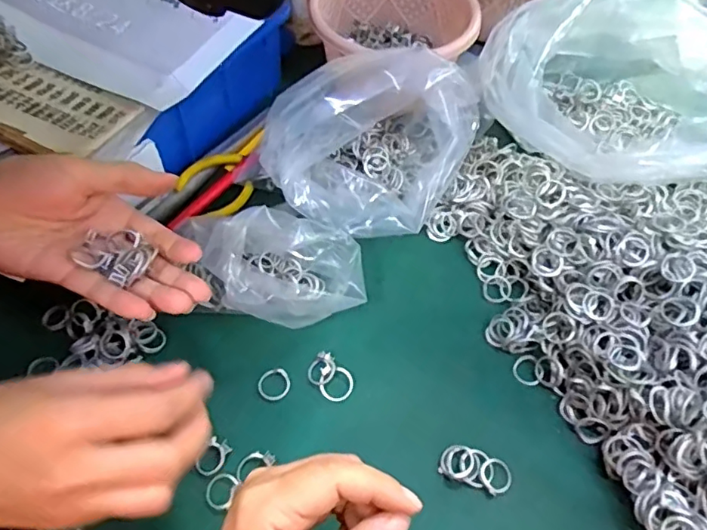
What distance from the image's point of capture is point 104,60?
0.43 meters

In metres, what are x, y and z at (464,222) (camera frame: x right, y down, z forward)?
(0.090, -0.035, 0.453)

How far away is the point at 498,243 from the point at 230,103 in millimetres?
261

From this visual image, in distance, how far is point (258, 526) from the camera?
0.24m

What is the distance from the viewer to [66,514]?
0.810 feet

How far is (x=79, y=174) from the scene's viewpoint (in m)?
0.31

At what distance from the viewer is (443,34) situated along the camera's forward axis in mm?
542

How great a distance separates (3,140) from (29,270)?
0.427 feet

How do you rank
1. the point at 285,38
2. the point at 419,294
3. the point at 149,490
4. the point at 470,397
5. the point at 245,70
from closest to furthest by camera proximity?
the point at 149,490
the point at 470,397
the point at 419,294
the point at 245,70
the point at 285,38

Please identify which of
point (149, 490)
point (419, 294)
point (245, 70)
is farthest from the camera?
point (245, 70)

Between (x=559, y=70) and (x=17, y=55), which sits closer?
(x=17, y=55)

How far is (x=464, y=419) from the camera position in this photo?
37.9cm

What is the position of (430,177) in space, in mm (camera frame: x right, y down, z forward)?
(61, -69, 438)

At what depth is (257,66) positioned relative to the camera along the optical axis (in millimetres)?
497

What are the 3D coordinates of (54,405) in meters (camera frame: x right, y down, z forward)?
(-0.135, 0.063, 0.250)

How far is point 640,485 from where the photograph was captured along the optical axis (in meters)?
0.33

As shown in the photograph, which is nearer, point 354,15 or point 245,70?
point 245,70

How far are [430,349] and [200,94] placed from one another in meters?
0.26

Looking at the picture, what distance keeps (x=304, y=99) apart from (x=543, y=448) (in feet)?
0.96

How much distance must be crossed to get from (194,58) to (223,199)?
0.11 meters

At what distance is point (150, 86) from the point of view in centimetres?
39.4

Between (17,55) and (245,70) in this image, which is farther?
(245,70)

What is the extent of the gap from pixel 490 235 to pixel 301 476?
0.860 ft
